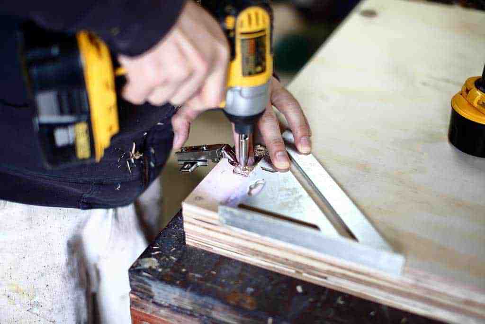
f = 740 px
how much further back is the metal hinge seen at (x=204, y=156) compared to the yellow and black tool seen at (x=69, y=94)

approx. 16.7 cm

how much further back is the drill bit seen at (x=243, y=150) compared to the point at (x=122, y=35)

approx. 15.3 cm

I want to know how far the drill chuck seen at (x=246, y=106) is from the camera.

approx. 67.9 cm

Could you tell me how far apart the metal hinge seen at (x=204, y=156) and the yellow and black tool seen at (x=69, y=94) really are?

approx. 20.2 cm

